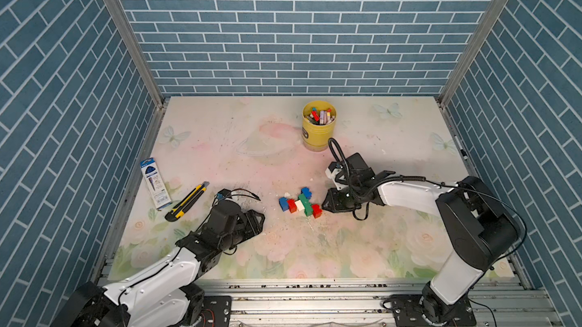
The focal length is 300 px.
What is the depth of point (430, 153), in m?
1.093
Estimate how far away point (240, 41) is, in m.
1.059
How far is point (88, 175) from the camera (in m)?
0.836
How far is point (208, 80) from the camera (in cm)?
120.0
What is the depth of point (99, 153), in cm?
87.7
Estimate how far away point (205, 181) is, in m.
0.993
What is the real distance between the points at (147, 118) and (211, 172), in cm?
40.3
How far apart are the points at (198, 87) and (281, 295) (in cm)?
83.1
